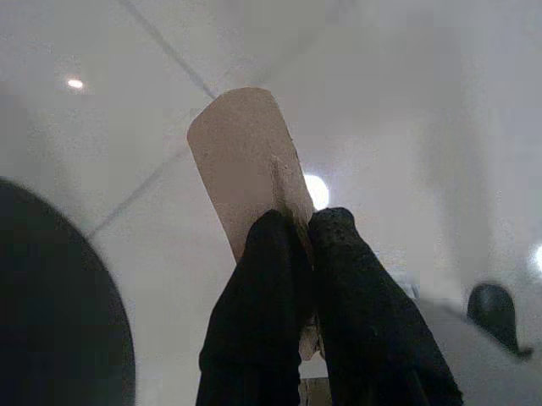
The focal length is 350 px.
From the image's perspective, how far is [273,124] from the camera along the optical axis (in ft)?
0.352

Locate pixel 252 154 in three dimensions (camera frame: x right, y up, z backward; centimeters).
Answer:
(-0.7, 1.6, -10.6)

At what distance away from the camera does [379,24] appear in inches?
20.61

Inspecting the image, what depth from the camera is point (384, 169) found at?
1.729 ft

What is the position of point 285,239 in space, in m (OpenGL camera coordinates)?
(0.003, -0.008, -0.082)

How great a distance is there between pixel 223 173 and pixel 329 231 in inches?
1.89

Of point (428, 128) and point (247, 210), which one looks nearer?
point (247, 210)

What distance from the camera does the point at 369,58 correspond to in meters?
0.524

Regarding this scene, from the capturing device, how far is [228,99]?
0.107 meters

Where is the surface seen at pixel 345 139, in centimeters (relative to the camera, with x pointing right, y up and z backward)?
(11.0, 10.1, -52.7)

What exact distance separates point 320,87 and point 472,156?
0.851ft

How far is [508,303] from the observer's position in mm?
531

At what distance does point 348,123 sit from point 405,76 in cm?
11.4

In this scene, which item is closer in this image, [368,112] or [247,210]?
[247,210]

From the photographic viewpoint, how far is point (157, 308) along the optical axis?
55.5 centimetres

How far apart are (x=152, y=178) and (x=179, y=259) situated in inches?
5.51

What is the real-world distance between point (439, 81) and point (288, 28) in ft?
0.820

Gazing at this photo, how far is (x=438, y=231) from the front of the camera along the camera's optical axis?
1.724 ft

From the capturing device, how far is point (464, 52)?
1.703ft

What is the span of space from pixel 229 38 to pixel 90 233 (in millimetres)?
390

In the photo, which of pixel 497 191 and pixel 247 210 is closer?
pixel 247 210
